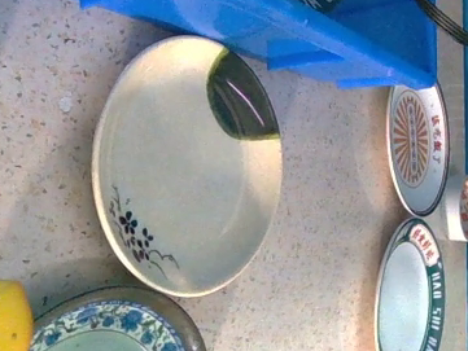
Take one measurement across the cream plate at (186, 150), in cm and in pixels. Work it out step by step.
Physical span ~ 14.8 cm
Opposite edges: (187, 36), (187, 295)
Span in the image = 295 - 36 = 259 px
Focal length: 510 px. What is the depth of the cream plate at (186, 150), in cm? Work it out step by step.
Distance = focal length * physical span / span in the image = 510 * 14.8 / 259 = 29.1 cm
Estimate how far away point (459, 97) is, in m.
0.76
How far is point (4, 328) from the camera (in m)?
0.09
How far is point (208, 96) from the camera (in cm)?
32.6
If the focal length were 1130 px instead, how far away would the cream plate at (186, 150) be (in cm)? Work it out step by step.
Distance = focal length * physical span / span in the image = 1130 * 14.8 / 259 = 64.6 cm
